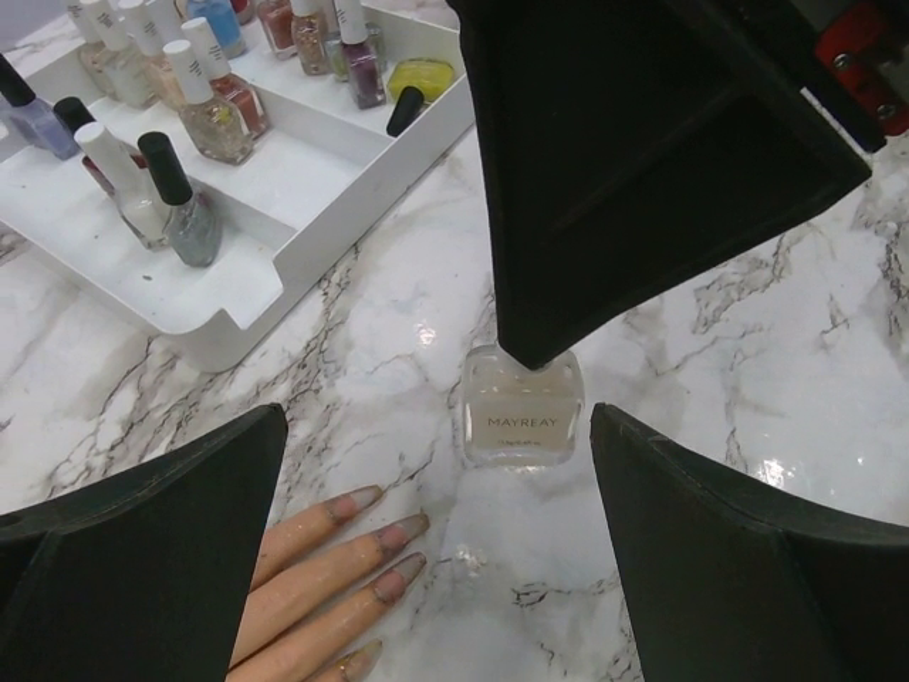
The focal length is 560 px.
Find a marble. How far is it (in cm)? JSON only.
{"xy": [769, 363], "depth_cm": 26.0}
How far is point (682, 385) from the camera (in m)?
0.257
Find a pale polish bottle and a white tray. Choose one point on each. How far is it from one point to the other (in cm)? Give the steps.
Pale polish bottle: pixel (519, 412), depth: about 15.6 cm
White tray: pixel (323, 176), depth: about 34.6 cm
Offset across the image: about 16.1 cm
Depth offset = 34.6 - 15.6 = 19.0 cm
Total distance = sqrt(offset across the image^2 + depth offset^2) = sqrt(16.1^2 + 19.0^2) = 24.9 cm
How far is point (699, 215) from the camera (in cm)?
9.7
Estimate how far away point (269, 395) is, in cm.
26.9
